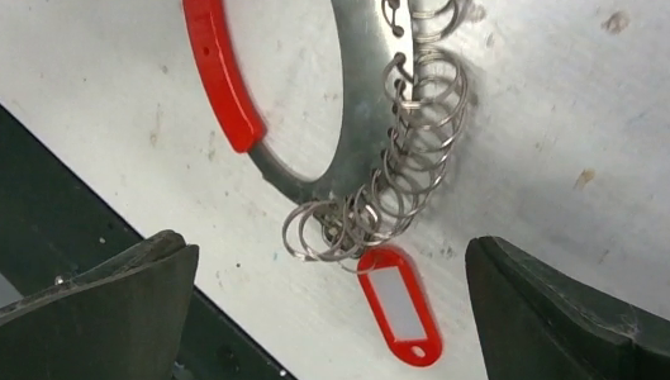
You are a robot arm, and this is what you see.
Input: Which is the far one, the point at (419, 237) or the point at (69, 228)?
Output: The point at (69, 228)
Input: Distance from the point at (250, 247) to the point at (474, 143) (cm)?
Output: 11.5 centimetres
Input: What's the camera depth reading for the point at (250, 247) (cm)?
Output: 24.0 centimetres
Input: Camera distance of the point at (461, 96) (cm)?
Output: 16.4 centimetres
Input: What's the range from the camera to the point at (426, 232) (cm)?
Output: 18.8 centimetres
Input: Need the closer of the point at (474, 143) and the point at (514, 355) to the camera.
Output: The point at (514, 355)
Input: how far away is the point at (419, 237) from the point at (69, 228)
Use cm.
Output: 22.7 centimetres
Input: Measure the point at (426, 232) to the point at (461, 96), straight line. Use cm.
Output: 4.9 centimetres
